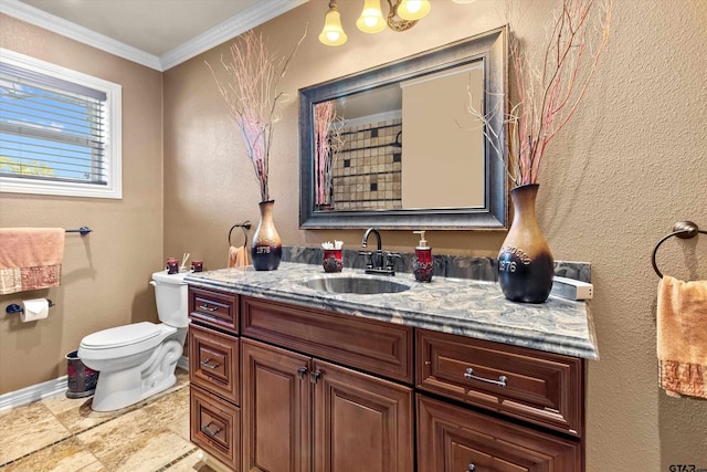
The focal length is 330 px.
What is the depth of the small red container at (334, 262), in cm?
160.5
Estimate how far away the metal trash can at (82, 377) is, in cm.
226.0
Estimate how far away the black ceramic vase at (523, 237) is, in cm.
99.6
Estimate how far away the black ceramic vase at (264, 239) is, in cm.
170.5
